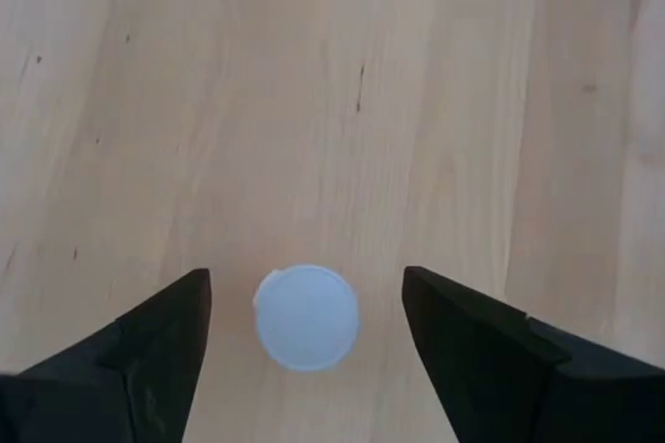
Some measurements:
From the wrist camera view, how far is the white cap from the fingertips?
10 mm.
